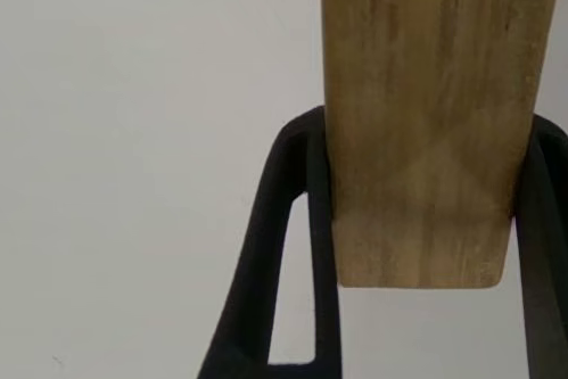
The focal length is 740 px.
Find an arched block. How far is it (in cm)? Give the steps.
Pixel: (435, 75)
Opposite edges: (325, 83), (539, 86)
Size in pixels = √((539 − 325)² + (86 − 83)²) = 214 px
Actual size ≈ 2.8 cm
Depth = focal length × actual size / size in pixels = 740 × 2.8 / 214 = 9.7 cm
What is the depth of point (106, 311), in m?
0.36
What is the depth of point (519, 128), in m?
0.10
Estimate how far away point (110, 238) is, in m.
0.33
